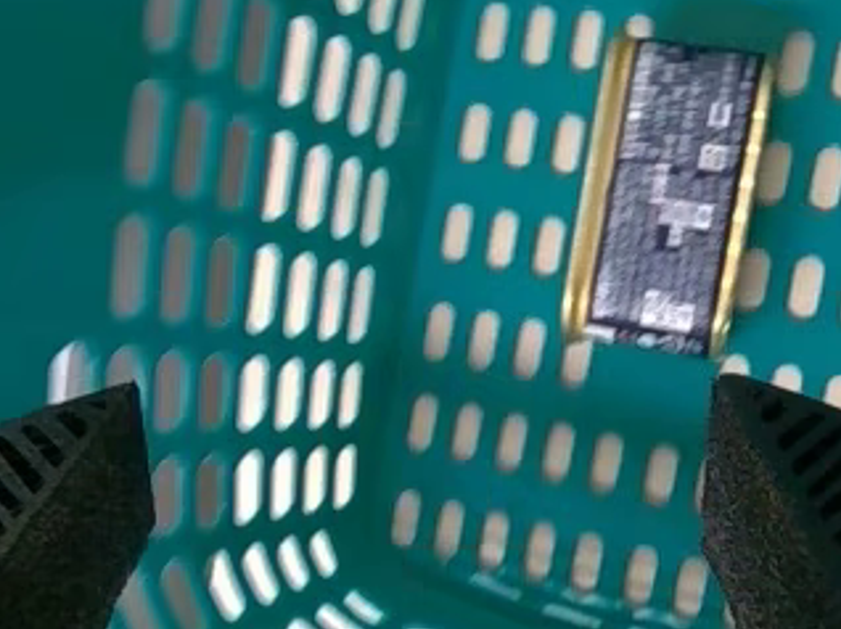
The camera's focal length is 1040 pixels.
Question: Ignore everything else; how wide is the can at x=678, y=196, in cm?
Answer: 5.1cm or so.

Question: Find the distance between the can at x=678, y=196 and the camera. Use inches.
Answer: The can at x=678, y=196 sits about 12.4in away.

